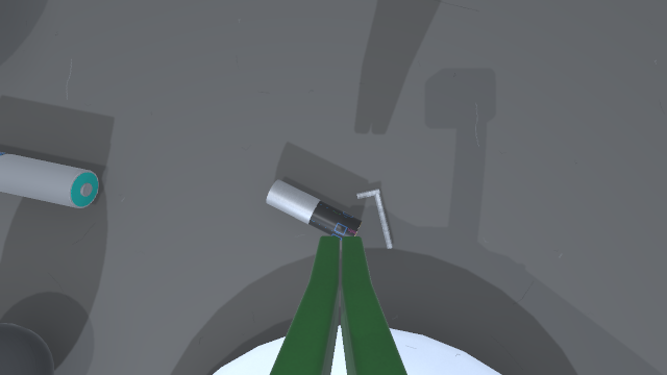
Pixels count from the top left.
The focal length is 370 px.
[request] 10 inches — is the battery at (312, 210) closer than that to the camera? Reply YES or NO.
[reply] YES
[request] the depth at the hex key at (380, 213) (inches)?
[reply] 7.8 inches
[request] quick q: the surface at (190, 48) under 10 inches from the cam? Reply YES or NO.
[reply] YES
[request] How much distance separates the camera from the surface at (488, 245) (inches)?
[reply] 7.7 inches
